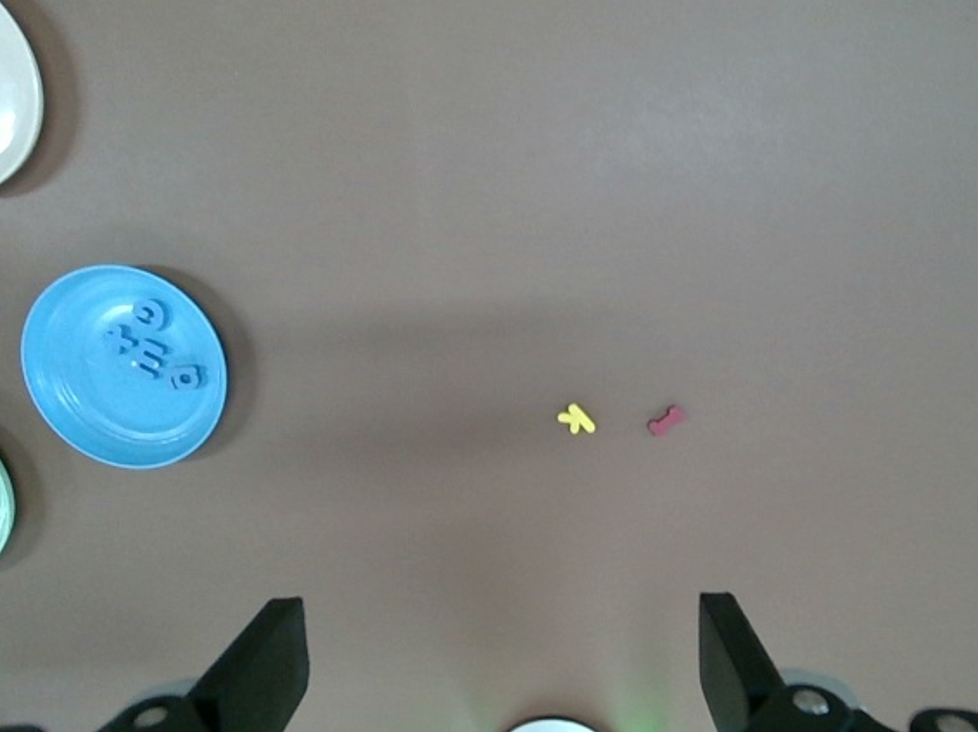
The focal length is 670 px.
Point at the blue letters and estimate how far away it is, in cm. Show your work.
Pixel: (154, 344)
Opposite edges: (131, 319), (198, 386)
Size in pixels = √((198 − 131)² + (386 − 319)²) = 95 px
Actual size ≈ 8.9 cm
Distance = focal length × actual size / size in pixels = 670 × 8.9 / 95 = 62.8 cm
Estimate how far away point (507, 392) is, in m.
0.642
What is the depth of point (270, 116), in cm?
59.4
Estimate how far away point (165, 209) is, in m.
0.616
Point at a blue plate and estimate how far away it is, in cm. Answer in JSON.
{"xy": [94, 432], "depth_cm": 65.1}
